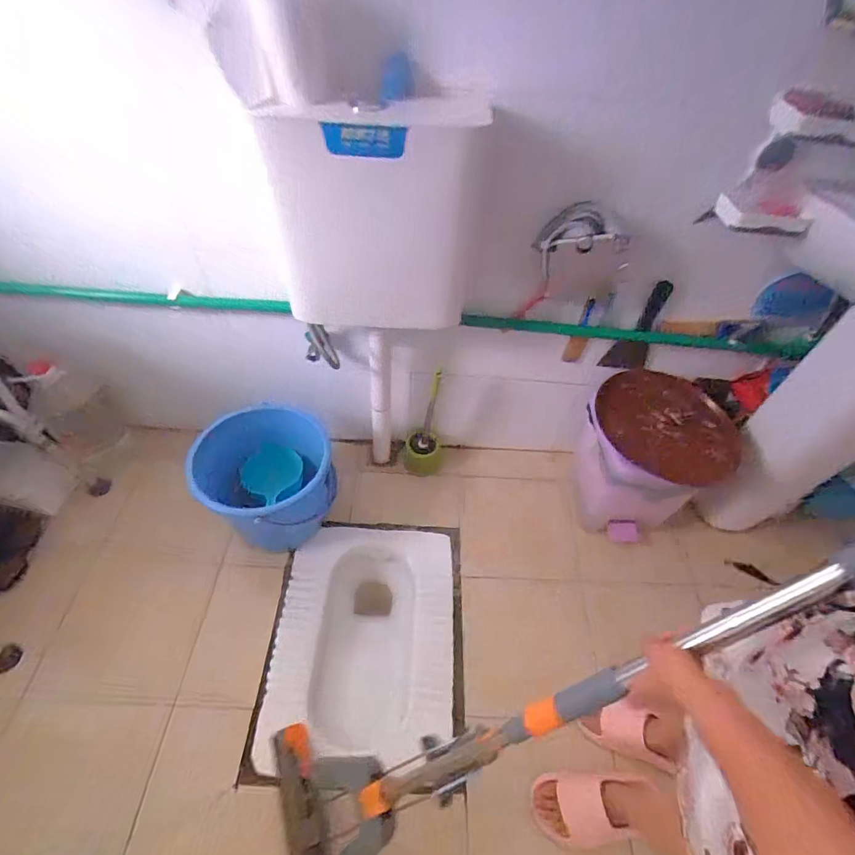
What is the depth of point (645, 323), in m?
1.03
